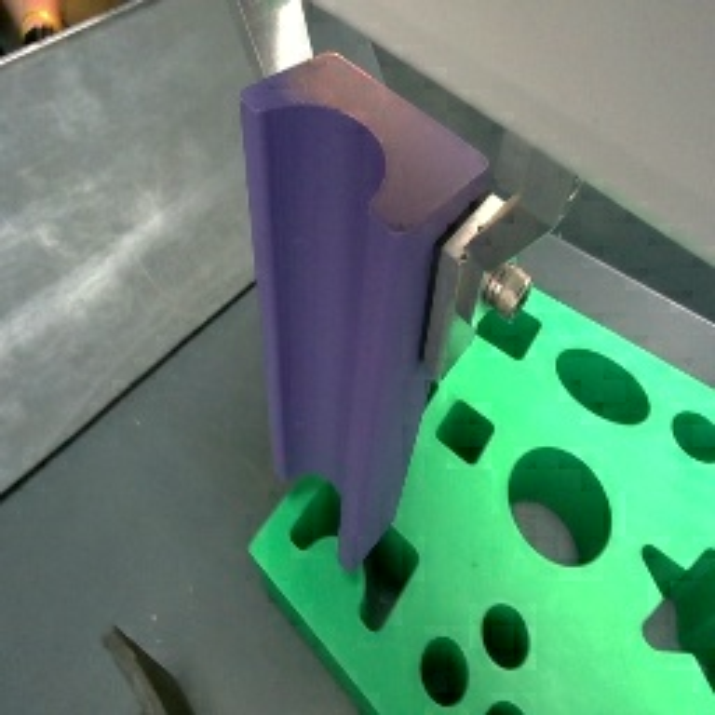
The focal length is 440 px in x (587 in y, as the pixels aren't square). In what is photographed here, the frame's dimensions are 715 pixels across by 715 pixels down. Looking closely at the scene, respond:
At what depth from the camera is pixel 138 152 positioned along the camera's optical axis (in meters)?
0.370

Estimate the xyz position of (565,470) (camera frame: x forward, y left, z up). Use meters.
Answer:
(0.254, -0.127, -0.050)

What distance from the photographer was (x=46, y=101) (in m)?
0.344

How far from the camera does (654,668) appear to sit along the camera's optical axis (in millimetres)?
190

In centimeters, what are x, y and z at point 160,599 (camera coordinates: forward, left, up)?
(27.0, 11.8, -11.3)

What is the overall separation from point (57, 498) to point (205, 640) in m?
0.145

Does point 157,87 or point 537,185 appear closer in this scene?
point 537,185

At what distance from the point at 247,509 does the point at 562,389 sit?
21.3 cm

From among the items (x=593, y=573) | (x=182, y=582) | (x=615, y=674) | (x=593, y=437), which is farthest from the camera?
(x=182, y=582)

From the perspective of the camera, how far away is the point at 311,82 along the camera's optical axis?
5.03 inches

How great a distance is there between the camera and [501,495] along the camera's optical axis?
0.236 metres

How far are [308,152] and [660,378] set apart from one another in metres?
0.251

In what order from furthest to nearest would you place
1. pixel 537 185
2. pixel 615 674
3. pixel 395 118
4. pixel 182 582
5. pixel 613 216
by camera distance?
1. pixel 613 216
2. pixel 182 582
3. pixel 615 674
4. pixel 395 118
5. pixel 537 185

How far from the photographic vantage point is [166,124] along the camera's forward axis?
38.2cm

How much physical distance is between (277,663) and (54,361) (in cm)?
23.8

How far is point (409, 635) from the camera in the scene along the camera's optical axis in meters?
0.204

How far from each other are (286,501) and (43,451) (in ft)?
0.677

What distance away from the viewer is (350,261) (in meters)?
0.150

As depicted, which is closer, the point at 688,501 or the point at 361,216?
the point at 361,216

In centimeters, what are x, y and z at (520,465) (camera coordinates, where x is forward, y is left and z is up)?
(25.4, -10.0, -4.7)

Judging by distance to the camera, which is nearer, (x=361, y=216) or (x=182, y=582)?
(x=361, y=216)

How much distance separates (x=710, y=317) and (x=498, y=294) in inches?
13.78

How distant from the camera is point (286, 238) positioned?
0.152 metres
